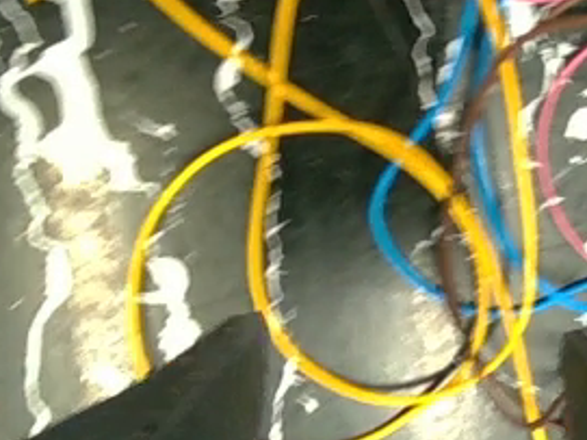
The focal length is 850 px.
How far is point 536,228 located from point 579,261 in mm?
15

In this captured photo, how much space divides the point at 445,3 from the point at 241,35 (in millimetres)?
46

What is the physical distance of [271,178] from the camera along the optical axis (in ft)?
0.654

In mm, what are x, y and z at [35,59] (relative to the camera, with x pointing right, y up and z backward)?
(-55, 35, -194)

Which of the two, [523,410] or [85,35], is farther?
[523,410]

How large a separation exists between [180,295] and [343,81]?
0.208ft

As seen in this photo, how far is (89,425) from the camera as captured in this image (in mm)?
96

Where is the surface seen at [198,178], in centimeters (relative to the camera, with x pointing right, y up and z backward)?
(-2.1, 0.9, -20.0)

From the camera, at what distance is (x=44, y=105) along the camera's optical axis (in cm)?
19.6

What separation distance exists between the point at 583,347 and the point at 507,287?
3.11 inches

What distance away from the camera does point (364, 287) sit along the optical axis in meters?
0.206

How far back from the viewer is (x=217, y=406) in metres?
0.109

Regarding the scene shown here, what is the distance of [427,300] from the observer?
8.13 inches

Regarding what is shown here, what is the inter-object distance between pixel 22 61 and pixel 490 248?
11.4 cm

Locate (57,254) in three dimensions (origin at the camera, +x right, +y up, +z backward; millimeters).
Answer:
(-53, -8, -205)

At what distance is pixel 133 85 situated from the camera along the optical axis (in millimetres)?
195

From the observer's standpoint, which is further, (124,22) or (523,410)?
(523,410)

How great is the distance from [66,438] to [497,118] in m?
0.134

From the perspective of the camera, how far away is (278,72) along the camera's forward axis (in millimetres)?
190

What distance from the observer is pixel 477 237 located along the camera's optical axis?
199 millimetres
